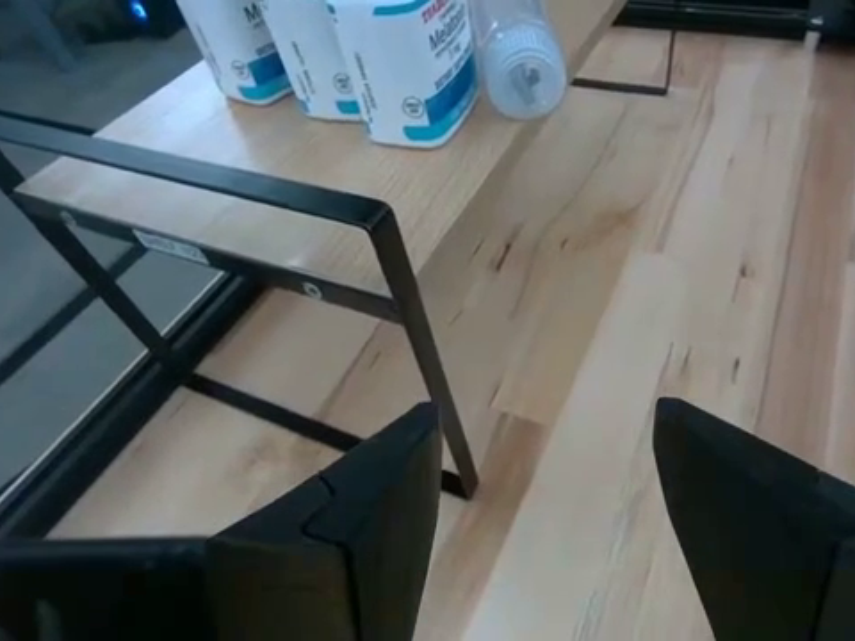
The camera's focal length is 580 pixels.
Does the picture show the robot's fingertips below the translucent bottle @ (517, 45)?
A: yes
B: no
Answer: A
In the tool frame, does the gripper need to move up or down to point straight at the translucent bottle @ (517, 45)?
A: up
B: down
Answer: A
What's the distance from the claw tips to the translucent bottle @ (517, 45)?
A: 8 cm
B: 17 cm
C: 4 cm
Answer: B
